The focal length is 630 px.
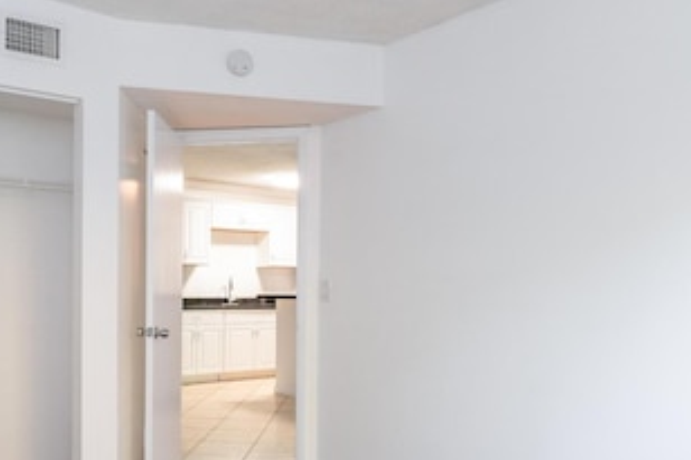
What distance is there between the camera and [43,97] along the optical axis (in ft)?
9.07

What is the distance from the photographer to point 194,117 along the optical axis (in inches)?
143

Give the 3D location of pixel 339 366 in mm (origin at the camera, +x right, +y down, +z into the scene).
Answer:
(-54, 814, 3704)

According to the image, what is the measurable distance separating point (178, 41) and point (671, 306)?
2.42 meters

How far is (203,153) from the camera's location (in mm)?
5615

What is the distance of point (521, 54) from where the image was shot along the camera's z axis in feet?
10.0

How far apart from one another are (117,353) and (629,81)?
7.98ft

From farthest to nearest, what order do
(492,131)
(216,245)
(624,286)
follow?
(216,245)
(492,131)
(624,286)

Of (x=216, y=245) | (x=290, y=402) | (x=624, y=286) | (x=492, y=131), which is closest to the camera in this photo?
(x=624, y=286)

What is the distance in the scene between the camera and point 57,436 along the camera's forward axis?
3.24 m

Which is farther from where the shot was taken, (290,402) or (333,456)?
(290,402)

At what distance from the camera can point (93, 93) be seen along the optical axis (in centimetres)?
287

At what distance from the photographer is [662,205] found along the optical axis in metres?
2.58

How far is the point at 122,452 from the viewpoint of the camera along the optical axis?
289 centimetres

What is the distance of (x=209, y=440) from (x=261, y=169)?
298 cm

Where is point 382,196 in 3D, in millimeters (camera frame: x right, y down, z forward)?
(171, -169, 3577)

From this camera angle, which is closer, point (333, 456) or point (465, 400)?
point (465, 400)

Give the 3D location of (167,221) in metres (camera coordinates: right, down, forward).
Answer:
(-0.98, -0.04, 3.32)

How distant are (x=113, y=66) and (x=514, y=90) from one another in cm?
184

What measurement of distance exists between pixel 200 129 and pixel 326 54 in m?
0.91

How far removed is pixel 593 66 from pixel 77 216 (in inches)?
90.6

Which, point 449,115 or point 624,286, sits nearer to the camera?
point 624,286

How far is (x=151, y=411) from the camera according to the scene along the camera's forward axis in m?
2.99
